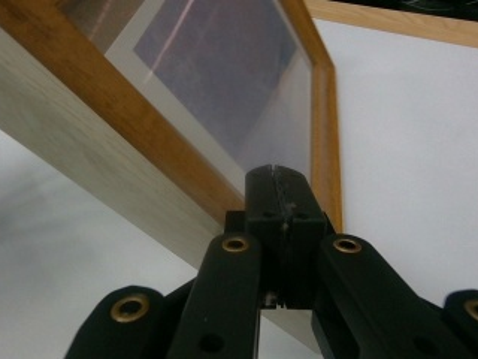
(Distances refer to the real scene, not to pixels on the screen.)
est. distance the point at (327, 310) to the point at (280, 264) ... 1.5 cm
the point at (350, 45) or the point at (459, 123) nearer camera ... the point at (459, 123)
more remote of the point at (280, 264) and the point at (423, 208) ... the point at (423, 208)
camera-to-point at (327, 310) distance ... 7.1 cm
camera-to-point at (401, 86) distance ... 29.2 cm
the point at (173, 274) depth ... 20.7 cm
